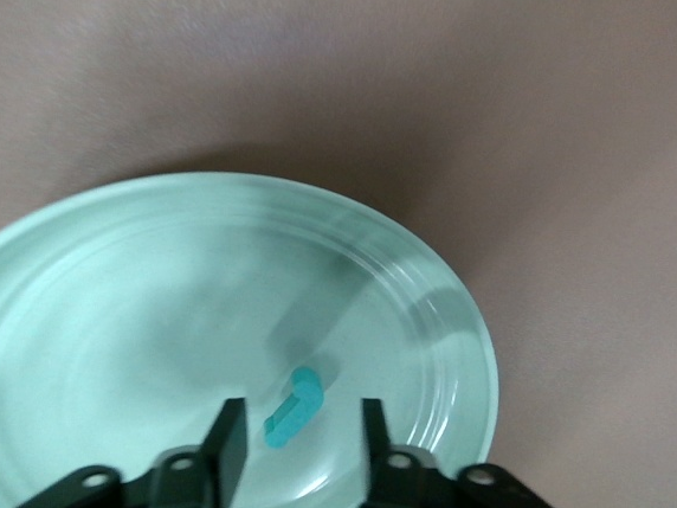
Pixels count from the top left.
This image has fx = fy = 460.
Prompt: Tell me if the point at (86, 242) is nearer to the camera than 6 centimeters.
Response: No

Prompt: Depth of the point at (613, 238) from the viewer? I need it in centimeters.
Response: From the lens, the point at (613, 238) is about 18.7 centimeters away.

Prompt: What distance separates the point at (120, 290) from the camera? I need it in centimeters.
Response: From where the picture was taken, the point at (120, 290) is about 14.7 centimeters away.

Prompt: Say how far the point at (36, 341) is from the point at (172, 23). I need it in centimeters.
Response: Straight-line distance, the point at (36, 341) to the point at (172, 23): 10.8 centimeters.

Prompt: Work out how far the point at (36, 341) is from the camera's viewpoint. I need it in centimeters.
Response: The estimated depth of the point at (36, 341) from the camera is 14.6 centimeters.

